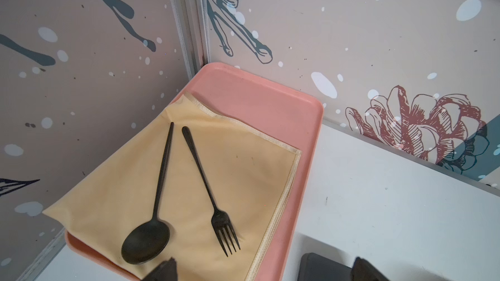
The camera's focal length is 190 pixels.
Turn this photo upside down. Is the gripper then to the right or left of the black spoon at pixel [146, 244]?
=> Left
On which side of the black spoon at pixel [146, 244], left or right as the camera sees it, should a brace go so it doesn't tip when the gripper pulls it sideways?
=> Right
